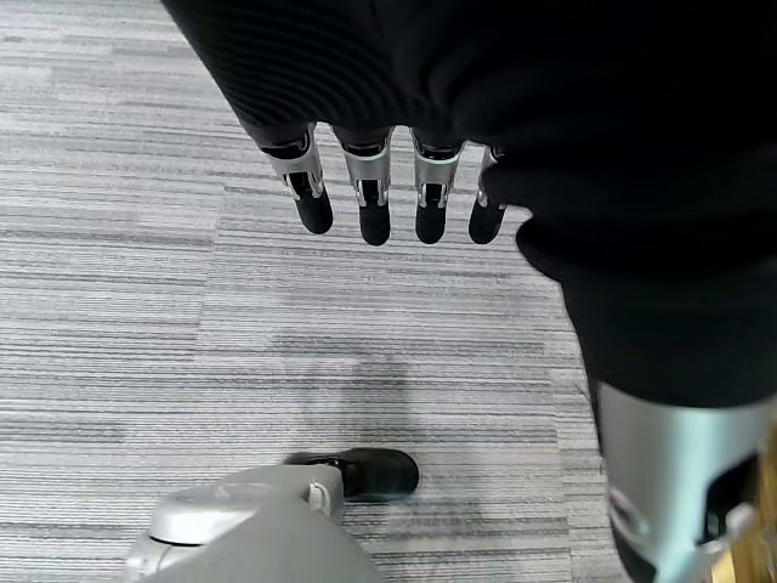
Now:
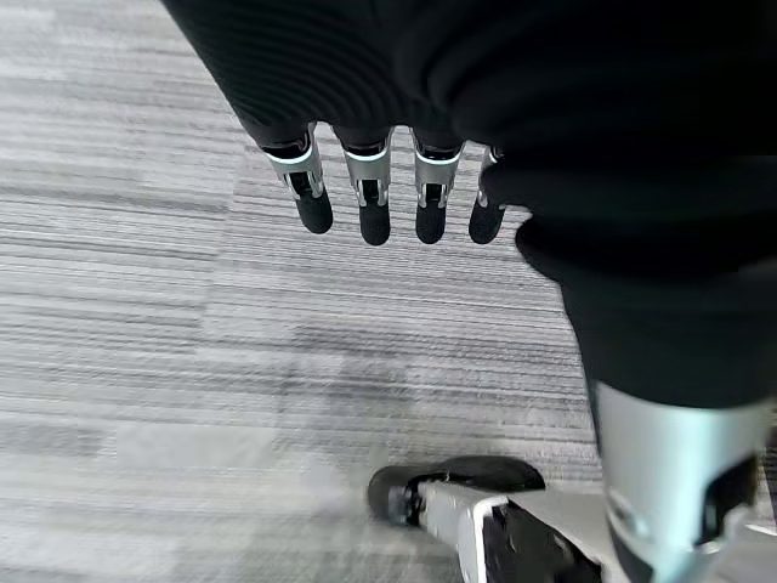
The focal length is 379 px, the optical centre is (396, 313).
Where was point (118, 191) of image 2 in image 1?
[121, 230]
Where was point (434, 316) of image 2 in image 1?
[382, 321]
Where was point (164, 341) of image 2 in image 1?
[168, 352]
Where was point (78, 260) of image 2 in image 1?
[94, 290]
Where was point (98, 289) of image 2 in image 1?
[113, 313]
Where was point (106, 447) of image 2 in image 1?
[130, 434]
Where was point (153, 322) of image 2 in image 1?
[158, 337]
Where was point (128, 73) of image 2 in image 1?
[119, 126]
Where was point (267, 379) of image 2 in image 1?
[254, 378]
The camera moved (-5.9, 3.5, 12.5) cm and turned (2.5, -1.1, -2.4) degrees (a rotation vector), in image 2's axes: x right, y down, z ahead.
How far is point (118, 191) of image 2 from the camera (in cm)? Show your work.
Same point in image 1: (121, 230)
Lens distortion: small
Corrected for the turn = (121, 230) rotated by (-2.5, 1.1, 2.4) degrees = (138, 237)
Parallax in y = 237 - 191 = 46 px
Pixels from centre = 237 - 313 = -76 px
Depth = (focal length * move down - pixels from centre * move ahead) / parallax = (379 * 3.5 - (-76) * 12.5) / 46 = (1326.5 - (-950)) / 46 = 2276.5 / 46 = 49.5 cm
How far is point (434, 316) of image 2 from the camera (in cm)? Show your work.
Same point in image 1: (382, 321)
Lens distortion: small
Corrected for the turn = (382, 321) rotated by (-2.5, 1.1, 2.4) degrees = (389, 337)
Parallax in x = 389 - 434 = -45 px
Pixels from centre = 389 - 396 = -7 px
Depth = (focal length * move right - pixels from centre * move ahead) / parallax = (379 * (-5.9) - (-7) * 12.5) / (-45) = (-2236.1 - (-87.5)) / (-45) = -2148.6 / (-45) = 47.7 cm
